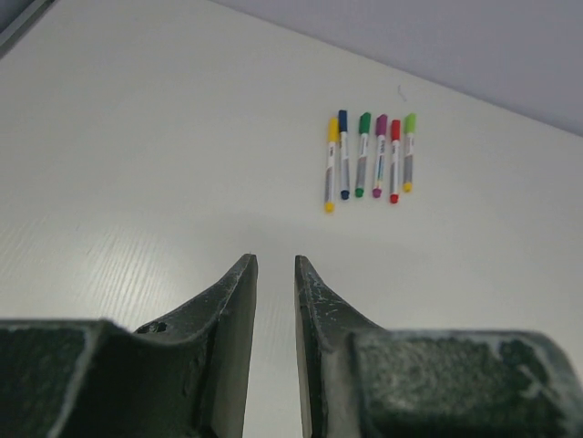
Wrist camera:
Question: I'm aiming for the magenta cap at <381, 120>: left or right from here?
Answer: right

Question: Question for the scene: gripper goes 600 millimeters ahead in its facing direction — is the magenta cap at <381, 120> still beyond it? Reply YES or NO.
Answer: NO

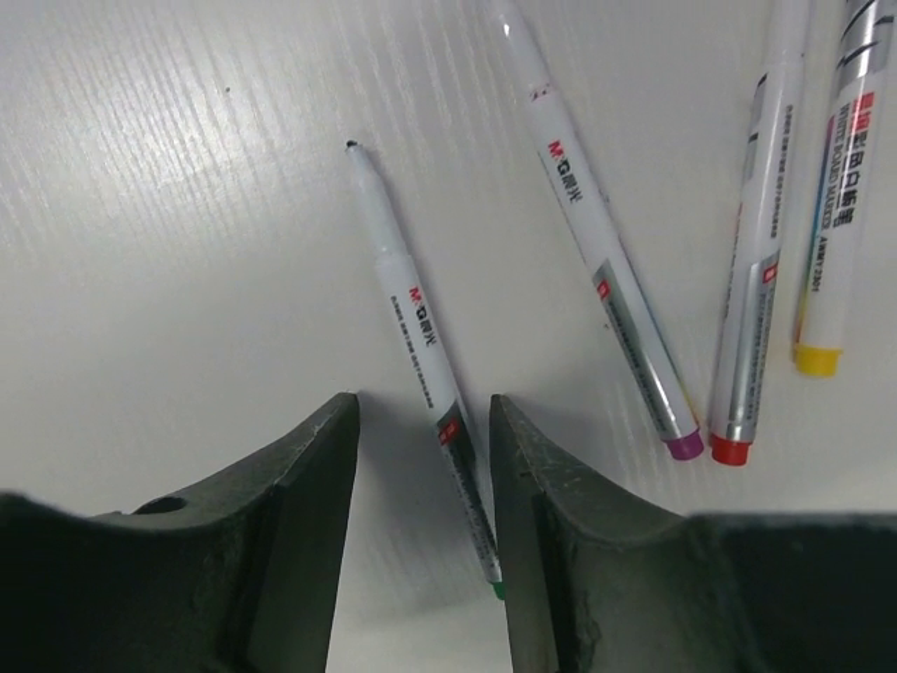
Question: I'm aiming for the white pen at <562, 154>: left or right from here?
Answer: right

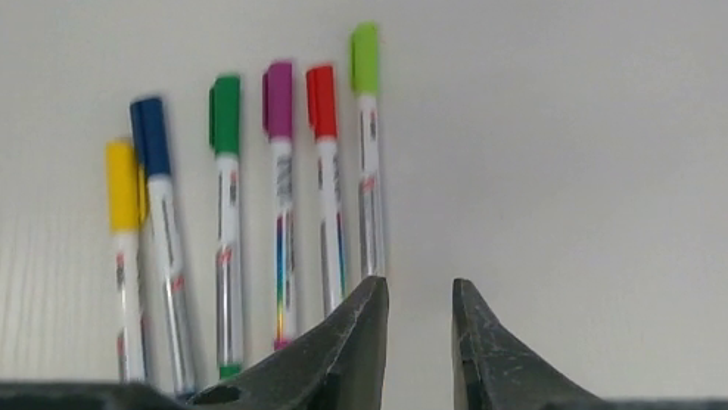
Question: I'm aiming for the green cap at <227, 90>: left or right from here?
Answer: left

